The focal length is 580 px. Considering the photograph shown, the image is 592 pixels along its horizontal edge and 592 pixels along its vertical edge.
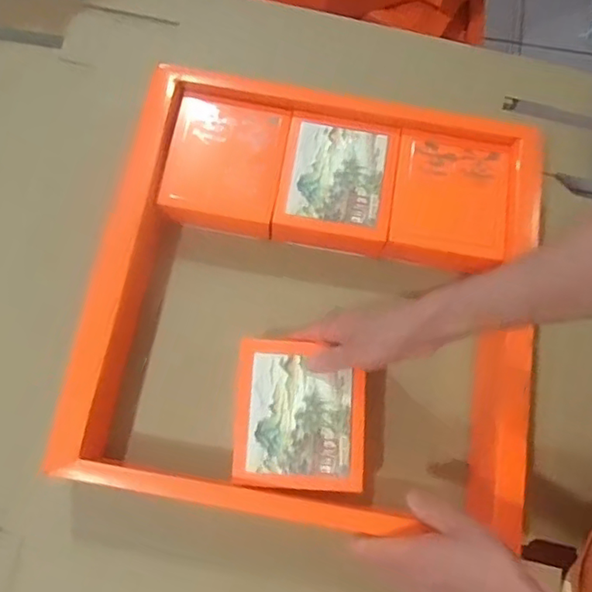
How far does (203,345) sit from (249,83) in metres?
0.268

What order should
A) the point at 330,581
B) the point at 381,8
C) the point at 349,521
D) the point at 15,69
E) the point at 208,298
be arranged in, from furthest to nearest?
the point at 381,8 → the point at 15,69 → the point at 208,298 → the point at 330,581 → the point at 349,521

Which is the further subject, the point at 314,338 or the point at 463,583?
the point at 314,338

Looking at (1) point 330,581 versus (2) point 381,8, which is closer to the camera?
(1) point 330,581

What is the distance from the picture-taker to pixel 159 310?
0.576 m

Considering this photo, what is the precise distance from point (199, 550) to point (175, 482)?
0.097 metres

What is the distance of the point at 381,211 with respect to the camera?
56.0 centimetres

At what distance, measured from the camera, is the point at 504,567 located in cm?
39.2

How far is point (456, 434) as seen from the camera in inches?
22.09

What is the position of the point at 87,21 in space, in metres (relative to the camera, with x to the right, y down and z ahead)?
(-0.245, -0.324, 0.681)

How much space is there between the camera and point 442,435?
1.843 ft

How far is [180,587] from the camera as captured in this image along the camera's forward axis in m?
0.520

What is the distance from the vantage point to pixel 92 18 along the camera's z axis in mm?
681

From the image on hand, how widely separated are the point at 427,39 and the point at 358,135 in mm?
214

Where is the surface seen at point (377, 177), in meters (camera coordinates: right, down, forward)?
(0.081, -0.118, 0.572)

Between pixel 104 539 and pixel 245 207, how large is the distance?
1.105 feet

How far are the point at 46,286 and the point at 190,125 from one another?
0.239 metres

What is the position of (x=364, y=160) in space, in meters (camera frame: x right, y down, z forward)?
(0.069, -0.135, 0.578)

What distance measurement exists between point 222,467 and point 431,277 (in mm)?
282

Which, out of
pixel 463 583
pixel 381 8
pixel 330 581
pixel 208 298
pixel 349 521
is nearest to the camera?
pixel 463 583

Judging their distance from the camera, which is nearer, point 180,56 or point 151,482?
point 151,482

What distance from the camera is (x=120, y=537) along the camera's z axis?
0.533 metres

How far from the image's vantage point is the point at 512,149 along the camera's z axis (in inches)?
22.86
